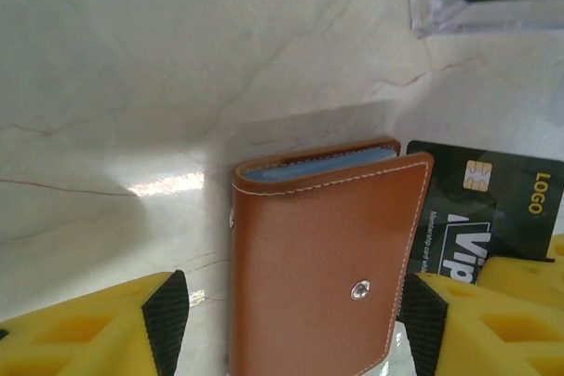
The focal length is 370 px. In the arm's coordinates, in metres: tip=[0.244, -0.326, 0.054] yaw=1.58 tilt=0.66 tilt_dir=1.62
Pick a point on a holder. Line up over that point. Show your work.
Holder: at (326, 255)
Spot straight below the gripper: (252, 250)
Offset right in the picture ≈ 0.025 m
Offset up in the picture ≈ -0.012 m
Picture right, in the arm's axes = (cos(yaw), sin(yaw)) = (cos(1.58), sin(1.58)) = (-0.009, 1.000)
Picture up, in the arm's axes = (-sin(yaw), cos(yaw)) = (-1.000, -0.009)
Move = offset right · picture right + offset up · picture up = 0.025 · (-0.009, 1.000) + (-0.012) · (-1.000, -0.009) = (0.012, 0.025) m
Goal = tip + move = (0.244, -0.326) + (0.012, 0.025) = (0.256, -0.301) m
Length of the move = √(0.012² + 0.025²) = 0.028 m
Lined up to begin with (within 0.02 m)? 0.028 ≥ 0.02, so no
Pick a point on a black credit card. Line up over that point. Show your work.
Black credit card: at (493, 208)
Spot straight below the gripper: (252, 250)
Offset right in the picture ≈ 0.087 m
Offset up in the picture ≈ -0.006 m, ignoring height (the point only appears above the landing spot because of the viewpoint)
Picture right, in the arm's axes = (cos(yaw), sin(yaw)) = (cos(1.58), sin(1.58)) = (-0.009, 1.000)
Picture up, in the arm's axes = (-sin(yaw), cos(yaw)) = (-1.000, -0.009)
Move = offset right · picture right + offset up · picture up = 0.087 · (-0.009, 1.000) + (-0.006) · (-1.000, -0.009) = (0.005, 0.087) m
Goal = tip + move = (0.244, -0.326) + (0.005, 0.087) = (0.249, -0.239) m
Length of the move = √(0.005² + 0.087²) = 0.087 m
Lined up to begin with (within 0.02 m)? 0.087 ≥ 0.02, so no
